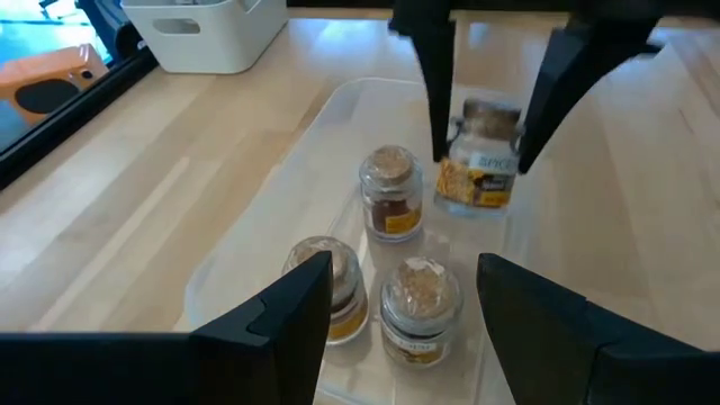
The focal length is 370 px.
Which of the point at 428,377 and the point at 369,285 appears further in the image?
the point at 369,285

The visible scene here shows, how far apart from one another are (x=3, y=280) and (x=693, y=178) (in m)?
0.523

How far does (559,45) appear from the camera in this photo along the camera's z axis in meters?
0.170

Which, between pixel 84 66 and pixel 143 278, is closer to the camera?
pixel 143 278

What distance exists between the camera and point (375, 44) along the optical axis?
0.467 meters

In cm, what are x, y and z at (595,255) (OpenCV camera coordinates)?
(15.4, 3.3, 23.9)

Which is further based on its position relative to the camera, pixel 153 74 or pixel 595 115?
pixel 153 74

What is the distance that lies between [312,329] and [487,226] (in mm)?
209

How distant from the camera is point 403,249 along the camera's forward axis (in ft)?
0.839

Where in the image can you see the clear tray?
(242, 264)

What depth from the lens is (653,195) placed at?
26.9 centimetres

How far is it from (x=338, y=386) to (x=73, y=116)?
1.315ft

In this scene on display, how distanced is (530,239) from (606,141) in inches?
5.41

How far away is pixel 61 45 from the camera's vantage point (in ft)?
9.178

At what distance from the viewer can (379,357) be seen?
20.7 centimetres

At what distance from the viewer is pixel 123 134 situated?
1.241 ft

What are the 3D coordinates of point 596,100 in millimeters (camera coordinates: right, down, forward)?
(227, -103, 351)

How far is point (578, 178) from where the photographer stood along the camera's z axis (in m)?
0.286
